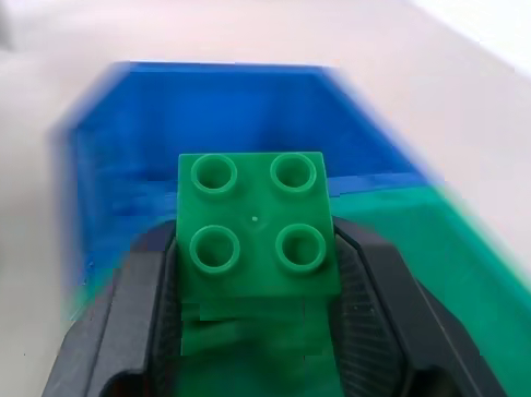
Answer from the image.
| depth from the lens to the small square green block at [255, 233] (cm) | 8.4 |
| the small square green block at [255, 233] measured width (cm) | 3.0 |
